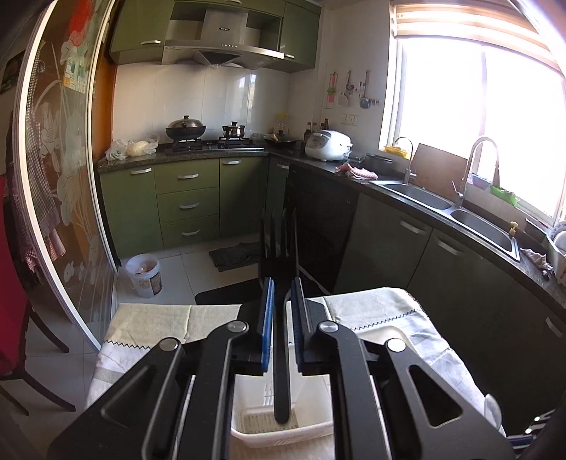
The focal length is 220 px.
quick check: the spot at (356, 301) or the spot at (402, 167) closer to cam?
spot at (356, 301)
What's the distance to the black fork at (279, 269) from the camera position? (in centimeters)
12.5
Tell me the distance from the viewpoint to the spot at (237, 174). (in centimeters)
155.6
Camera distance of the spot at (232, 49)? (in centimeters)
113.1
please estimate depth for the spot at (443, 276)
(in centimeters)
65.3
